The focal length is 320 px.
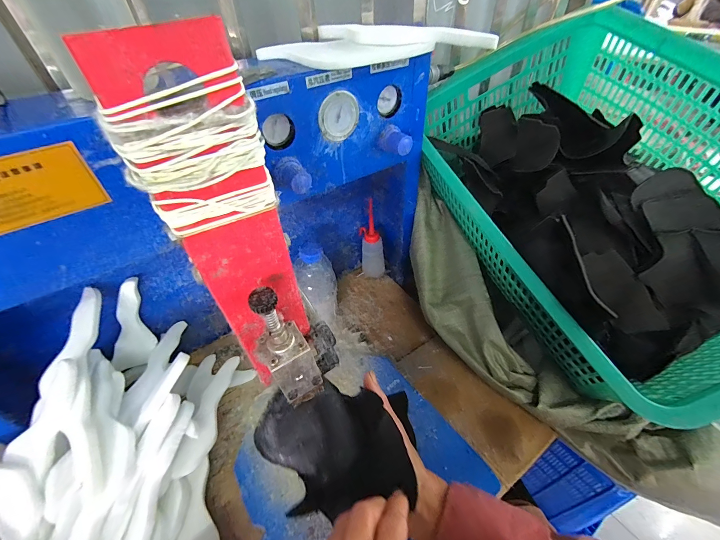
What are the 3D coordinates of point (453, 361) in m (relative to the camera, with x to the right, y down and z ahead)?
(0.170, 0.167, 0.574)

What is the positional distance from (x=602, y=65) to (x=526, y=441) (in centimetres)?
66.5

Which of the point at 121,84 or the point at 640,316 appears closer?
the point at 121,84

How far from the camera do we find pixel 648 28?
1.603 feet

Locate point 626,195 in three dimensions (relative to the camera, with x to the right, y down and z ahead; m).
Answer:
(0.425, -0.119, 0.506)

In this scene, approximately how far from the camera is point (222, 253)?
19.9cm

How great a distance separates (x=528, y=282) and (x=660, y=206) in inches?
11.51

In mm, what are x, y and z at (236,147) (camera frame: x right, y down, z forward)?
(-64, -64, 165)

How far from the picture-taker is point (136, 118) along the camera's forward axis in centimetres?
13.6

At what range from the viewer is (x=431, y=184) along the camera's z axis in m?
0.63

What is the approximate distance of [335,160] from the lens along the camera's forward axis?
1.420 feet

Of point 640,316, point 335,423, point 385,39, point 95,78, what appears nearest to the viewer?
point 95,78

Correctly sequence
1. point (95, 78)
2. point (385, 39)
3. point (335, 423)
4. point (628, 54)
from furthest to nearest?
point (628, 54)
point (385, 39)
point (335, 423)
point (95, 78)

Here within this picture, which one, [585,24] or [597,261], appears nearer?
[597,261]

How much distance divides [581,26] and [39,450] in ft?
3.34

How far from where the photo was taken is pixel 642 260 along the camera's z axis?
46.7 centimetres

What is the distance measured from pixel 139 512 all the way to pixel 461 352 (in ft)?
1.58

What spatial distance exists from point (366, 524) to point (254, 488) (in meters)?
0.28

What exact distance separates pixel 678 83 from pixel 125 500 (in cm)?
95.9

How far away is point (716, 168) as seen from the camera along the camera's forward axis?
498 mm

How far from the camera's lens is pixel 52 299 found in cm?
53.0

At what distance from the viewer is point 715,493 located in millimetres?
407
